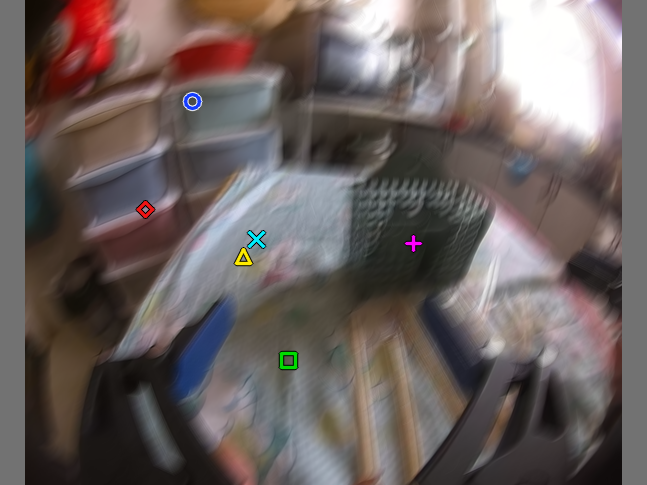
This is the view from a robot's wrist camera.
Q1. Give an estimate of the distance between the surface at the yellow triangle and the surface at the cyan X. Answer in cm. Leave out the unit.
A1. 4.5

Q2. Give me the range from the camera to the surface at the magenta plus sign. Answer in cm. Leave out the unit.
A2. 23.3

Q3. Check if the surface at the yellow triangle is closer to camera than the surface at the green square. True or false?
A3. False

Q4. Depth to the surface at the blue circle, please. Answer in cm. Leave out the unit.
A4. 46.8

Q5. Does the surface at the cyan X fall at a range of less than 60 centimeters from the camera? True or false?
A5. True

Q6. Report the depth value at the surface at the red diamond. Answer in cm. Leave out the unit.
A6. 51.9

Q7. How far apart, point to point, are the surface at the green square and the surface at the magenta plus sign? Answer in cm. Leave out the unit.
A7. 17.4

